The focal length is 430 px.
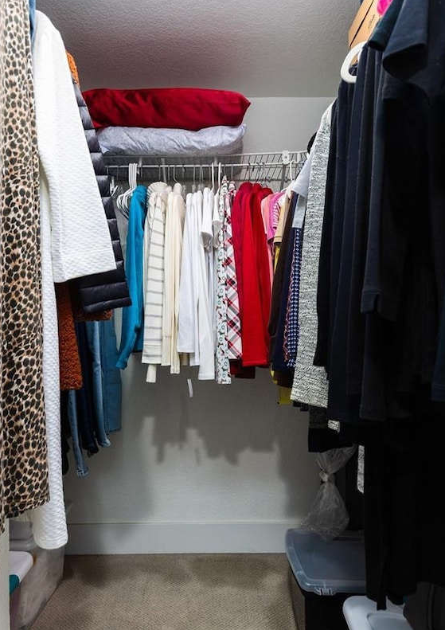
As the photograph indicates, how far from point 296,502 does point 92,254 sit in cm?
181

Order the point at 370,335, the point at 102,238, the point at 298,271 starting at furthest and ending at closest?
the point at 298,271 → the point at 102,238 → the point at 370,335

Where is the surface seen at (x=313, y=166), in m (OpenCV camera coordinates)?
(0.24, -0.39, 1.13)

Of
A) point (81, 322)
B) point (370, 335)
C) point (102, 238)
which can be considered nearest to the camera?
point (370, 335)

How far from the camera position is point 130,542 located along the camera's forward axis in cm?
215

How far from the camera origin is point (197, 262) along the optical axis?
1721 mm

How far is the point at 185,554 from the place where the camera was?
213 cm

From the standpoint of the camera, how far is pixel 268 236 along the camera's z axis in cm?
171

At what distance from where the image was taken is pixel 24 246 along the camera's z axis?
0.76 meters

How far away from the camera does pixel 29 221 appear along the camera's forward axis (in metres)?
0.77

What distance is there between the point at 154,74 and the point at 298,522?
2.26 metres

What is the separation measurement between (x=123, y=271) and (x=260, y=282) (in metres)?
0.76

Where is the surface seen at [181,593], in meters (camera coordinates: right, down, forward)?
(-0.17, 1.17, 1.81)

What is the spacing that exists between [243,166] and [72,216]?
126 cm

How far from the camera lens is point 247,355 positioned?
1.66 m

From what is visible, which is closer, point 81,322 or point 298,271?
point 298,271

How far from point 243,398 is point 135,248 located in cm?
94

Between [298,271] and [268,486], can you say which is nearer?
[298,271]

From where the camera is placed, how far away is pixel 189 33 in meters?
1.66

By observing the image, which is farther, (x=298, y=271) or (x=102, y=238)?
(x=298, y=271)

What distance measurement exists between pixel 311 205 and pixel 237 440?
4.73 ft

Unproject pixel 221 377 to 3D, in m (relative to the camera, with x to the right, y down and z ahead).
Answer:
(0.00, 0.24, 1.68)

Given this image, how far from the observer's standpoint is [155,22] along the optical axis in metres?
1.59
